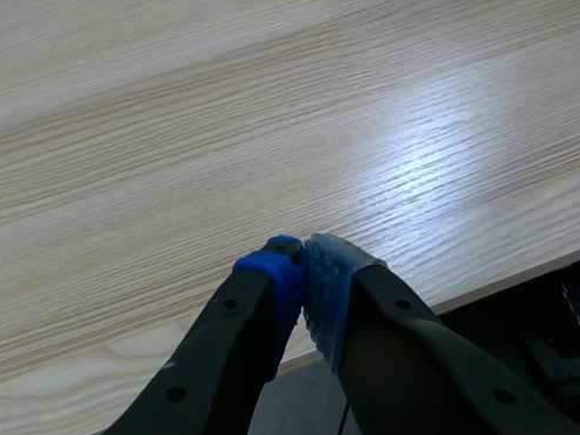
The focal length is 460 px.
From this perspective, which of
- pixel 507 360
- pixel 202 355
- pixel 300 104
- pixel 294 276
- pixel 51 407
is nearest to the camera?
pixel 202 355

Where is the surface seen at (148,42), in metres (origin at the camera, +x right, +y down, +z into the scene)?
(-0.097, -0.120, 0.315)

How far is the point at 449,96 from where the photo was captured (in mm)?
264

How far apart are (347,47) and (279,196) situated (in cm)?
11.9

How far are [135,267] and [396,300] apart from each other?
6.47 inches

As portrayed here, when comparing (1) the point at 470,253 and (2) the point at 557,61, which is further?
(2) the point at 557,61

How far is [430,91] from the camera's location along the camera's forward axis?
26.7cm

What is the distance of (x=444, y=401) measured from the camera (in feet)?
0.222

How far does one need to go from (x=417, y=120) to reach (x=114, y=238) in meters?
0.173

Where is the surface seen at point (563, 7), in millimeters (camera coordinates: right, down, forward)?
(168, -130, 295)

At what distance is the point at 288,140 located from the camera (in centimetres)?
25.7

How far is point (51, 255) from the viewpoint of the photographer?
0.228 metres

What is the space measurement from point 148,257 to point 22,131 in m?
0.134

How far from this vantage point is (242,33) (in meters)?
0.311

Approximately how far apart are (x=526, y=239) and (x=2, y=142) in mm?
297

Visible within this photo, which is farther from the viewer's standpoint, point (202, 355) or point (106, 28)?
point (106, 28)

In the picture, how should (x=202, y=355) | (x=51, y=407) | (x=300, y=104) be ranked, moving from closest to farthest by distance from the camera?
(x=202, y=355) < (x=51, y=407) < (x=300, y=104)

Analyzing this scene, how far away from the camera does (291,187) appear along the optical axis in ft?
0.786

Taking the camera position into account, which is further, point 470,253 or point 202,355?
point 470,253

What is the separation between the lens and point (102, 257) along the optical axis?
226 mm

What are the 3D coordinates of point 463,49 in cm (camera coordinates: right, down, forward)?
(10.4, -10.1, 28.3)

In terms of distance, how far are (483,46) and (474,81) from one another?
1.22 inches

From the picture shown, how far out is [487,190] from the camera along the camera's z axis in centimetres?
22.9
